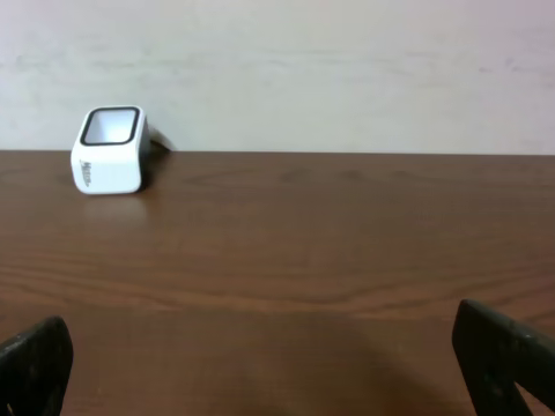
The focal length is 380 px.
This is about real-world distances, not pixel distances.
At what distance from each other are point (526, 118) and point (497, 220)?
232 mm

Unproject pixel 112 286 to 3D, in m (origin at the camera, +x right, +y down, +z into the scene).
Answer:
(-0.154, 0.073, 0.341)

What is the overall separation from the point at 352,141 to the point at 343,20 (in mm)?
177

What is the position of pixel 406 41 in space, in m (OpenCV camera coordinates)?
(0.176, -0.229, 0.523)

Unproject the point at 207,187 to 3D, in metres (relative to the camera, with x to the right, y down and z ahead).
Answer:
(-0.095, -0.027, 0.504)

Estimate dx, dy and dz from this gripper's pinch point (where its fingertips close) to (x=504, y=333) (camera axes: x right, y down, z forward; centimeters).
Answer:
(5.3, -0.9, -1.5)

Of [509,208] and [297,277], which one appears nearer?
[297,277]

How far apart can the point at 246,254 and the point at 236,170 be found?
0.198 m

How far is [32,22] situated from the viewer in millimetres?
516

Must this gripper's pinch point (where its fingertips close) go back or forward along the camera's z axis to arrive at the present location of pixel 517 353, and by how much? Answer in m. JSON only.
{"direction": "back", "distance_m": 0.019}

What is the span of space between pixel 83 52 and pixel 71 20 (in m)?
0.045

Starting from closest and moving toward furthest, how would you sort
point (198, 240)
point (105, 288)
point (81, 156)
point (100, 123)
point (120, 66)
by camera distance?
point (105, 288)
point (198, 240)
point (81, 156)
point (100, 123)
point (120, 66)

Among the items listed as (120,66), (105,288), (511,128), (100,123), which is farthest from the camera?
(511,128)

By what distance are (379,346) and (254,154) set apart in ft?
1.253

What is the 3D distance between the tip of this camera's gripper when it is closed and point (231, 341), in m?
0.211

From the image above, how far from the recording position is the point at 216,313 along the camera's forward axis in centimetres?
31.6

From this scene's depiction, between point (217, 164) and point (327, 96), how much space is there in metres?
0.194

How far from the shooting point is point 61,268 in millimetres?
360

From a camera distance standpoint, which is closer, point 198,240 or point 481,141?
point 198,240

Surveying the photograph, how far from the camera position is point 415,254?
38.6cm

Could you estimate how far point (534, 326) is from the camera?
0.310 m

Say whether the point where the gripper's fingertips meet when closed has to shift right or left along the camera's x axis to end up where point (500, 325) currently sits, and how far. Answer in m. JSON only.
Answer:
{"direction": "right", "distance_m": 0.053}

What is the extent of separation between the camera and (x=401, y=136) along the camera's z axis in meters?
0.598

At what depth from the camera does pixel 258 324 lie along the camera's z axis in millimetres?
307

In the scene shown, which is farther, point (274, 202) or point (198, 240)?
point (274, 202)

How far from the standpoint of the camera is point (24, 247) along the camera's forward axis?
15.22 inches

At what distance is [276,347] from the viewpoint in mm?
287
